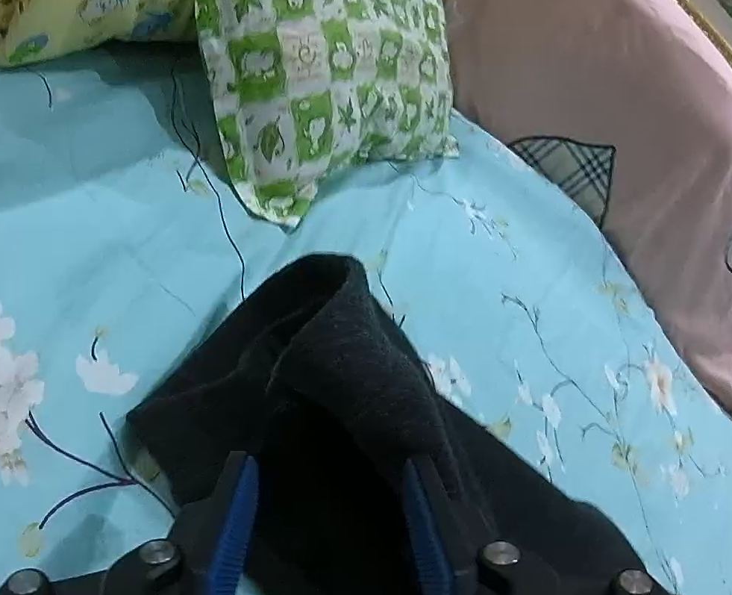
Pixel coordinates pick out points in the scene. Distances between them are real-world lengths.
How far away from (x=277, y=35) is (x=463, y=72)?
1.239ft

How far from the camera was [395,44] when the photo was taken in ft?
1.168

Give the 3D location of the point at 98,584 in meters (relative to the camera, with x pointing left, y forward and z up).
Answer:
(0.047, 0.060, -0.050)

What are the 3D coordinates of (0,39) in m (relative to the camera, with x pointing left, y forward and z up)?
(0.206, 0.172, 0.161)

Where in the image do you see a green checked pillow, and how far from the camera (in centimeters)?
(324, 62), 29.0 centimeters

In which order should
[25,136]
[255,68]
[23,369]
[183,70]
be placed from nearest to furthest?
[23,369], [25,136], [255,68], [183,70]

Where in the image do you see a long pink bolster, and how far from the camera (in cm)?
[638, 92], 49.0 cm

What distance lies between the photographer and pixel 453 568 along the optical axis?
0.070 meters

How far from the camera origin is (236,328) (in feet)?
0.618

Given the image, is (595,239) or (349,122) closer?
(349,122)

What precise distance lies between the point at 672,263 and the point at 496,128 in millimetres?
339

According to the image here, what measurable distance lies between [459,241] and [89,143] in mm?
322

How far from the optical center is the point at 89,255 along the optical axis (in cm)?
19.0

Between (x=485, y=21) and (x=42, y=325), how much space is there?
0.593 metres

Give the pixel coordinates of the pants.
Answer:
[339,383]

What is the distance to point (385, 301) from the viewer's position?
12.25 inches

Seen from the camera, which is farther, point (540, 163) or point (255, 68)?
point (540, 163)

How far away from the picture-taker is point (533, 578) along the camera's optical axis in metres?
0.064

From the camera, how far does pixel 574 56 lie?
0.497m

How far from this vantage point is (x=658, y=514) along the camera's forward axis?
375 millimetres
